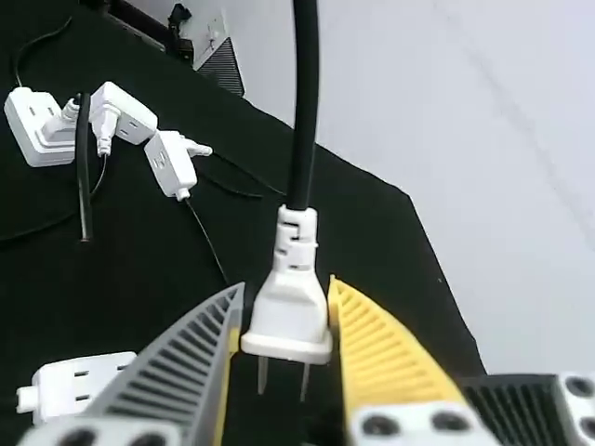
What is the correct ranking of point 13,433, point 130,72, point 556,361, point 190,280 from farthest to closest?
point 556,361
point 130,72
point 190,280
point 13,433

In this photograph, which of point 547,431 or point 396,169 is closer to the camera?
point 547,431

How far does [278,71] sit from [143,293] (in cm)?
99.3

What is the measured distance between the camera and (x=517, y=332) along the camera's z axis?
69.3 centimetres

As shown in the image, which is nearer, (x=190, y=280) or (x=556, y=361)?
(x=190, y=280)

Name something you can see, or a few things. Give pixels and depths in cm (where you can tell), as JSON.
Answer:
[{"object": "black cord", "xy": [305, 111]}, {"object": "white outlet socket", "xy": [70, 386], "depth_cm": 21.1}, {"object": "white two-prong plug", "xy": [290, 311], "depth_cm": 11.0}]

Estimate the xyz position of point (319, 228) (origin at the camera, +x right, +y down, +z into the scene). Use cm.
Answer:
(3.7, 1.2, 50.0)

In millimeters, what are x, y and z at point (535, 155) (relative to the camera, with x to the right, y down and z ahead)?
(418, -105, 715)

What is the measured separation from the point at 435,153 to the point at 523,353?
38.7 centimetres

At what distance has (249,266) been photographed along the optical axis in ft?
1.24

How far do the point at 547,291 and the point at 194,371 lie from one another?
0.73m

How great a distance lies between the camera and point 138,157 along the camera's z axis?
348 millimetres

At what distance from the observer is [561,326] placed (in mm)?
657

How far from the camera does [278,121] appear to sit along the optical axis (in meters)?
0.57

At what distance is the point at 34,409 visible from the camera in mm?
204

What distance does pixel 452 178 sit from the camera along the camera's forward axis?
0.80 meters

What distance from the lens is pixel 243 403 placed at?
0.980 feet

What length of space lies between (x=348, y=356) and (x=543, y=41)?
2.768ft
